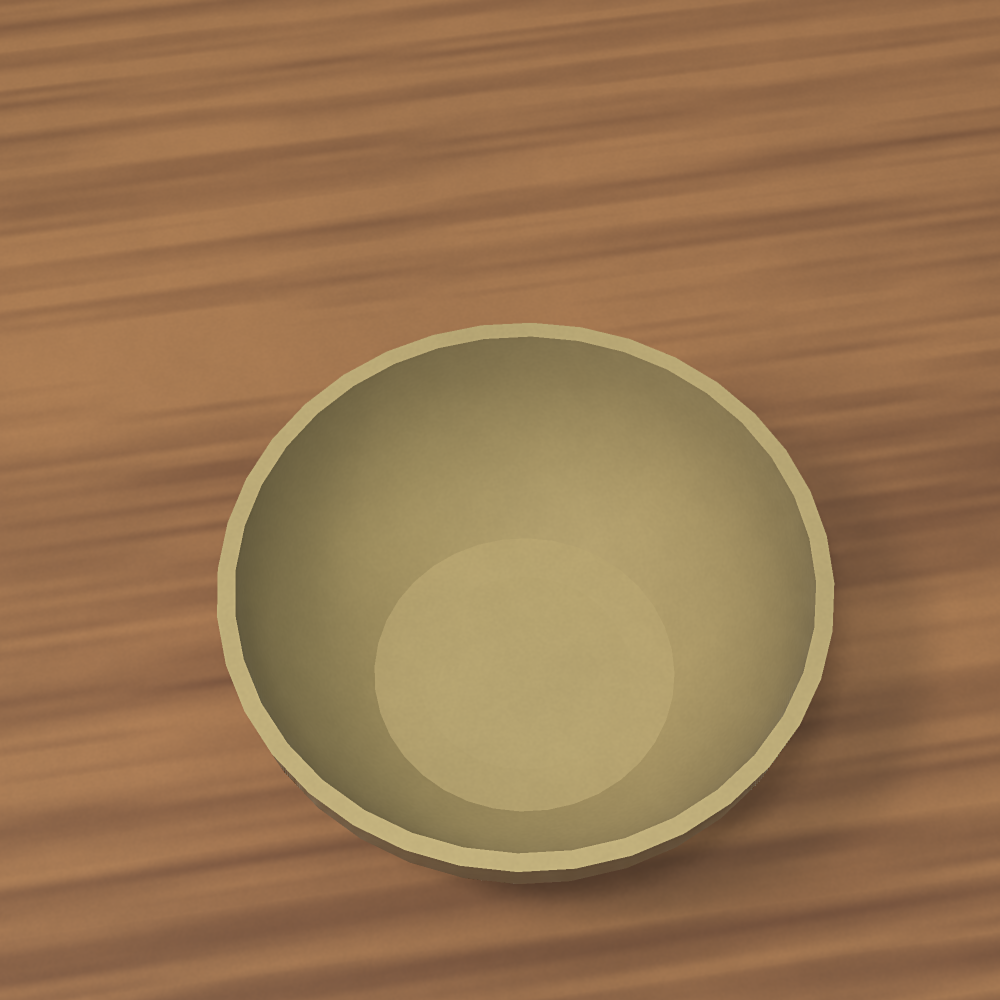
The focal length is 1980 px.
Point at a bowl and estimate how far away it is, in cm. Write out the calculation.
Pixel: (525, 601)
Edge pixels: (277, 761), (775, 439)
Size in pixels = sqrt((775 - 277)^2 + (761 - 439)^2) = 593 px
Actual size: about 10.2 cm
Distance from the camera = focal length * actual size / size in pixels = 1980 * 10.2 / 593 = 34.1 cm
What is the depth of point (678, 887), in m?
0.34
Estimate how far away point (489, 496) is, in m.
0.37
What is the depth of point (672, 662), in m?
0.36
